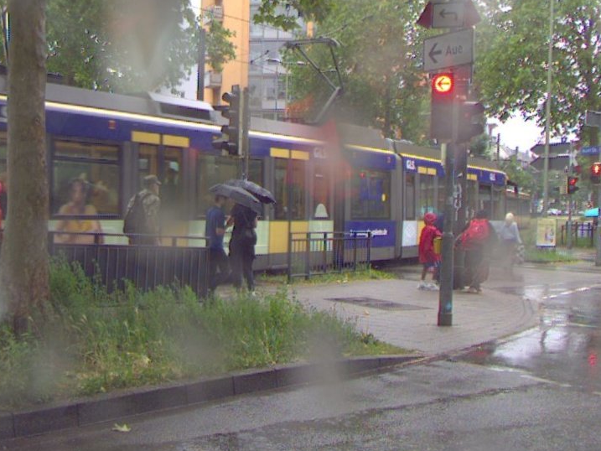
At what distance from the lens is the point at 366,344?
337 inches

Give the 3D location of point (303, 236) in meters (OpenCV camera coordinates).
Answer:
(0.01, 0.23, 17.41)

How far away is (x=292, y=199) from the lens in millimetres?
18184

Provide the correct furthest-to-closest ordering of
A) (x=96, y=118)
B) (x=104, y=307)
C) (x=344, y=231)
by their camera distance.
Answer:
(x=344, y=231), (x=96, y=118), (x=104, y=307)

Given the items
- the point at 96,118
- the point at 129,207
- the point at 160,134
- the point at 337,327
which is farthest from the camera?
the point at 160,134

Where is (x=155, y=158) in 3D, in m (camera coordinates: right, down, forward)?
(-2.57, -1.14, 14.45)

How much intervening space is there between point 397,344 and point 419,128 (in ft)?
11.5

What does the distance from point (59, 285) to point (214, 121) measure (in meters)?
8.83

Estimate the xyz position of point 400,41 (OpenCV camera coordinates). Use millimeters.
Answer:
(1260, -2326, 11297)

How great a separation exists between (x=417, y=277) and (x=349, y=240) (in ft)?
9.80

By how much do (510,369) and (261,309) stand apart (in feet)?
8.10

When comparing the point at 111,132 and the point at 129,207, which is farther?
the point at 111,132

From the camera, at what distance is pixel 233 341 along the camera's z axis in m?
7.82

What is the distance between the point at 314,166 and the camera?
19.0 m

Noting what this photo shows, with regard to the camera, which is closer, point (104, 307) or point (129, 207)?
point (104, 307)

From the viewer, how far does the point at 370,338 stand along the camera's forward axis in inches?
358

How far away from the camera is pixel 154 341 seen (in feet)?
24.1

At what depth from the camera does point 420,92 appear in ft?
37.1

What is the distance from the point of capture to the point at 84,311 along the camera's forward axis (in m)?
7.12

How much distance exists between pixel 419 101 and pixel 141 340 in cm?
576

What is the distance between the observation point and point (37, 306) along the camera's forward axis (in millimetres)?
6656

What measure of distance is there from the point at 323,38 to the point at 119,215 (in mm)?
44070

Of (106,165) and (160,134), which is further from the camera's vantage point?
(160,134)
